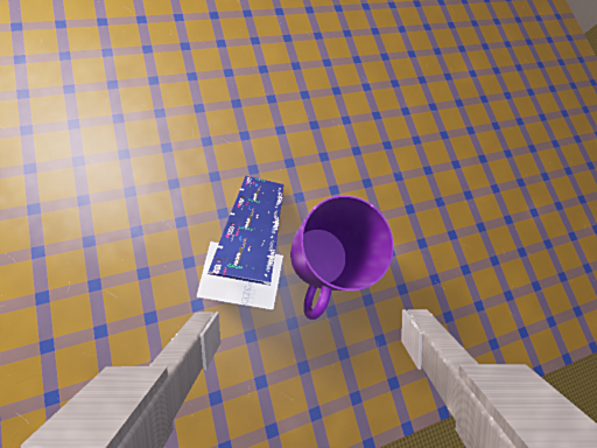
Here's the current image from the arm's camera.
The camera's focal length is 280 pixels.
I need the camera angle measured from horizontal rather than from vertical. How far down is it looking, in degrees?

73

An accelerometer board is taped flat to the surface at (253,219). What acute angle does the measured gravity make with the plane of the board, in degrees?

50

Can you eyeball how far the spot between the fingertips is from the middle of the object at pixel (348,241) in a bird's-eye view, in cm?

8.5

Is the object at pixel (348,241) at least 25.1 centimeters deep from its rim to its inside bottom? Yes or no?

no

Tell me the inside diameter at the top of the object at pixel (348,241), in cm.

8.6

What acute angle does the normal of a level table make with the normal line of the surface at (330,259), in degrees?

0

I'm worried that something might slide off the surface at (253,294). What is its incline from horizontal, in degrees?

0

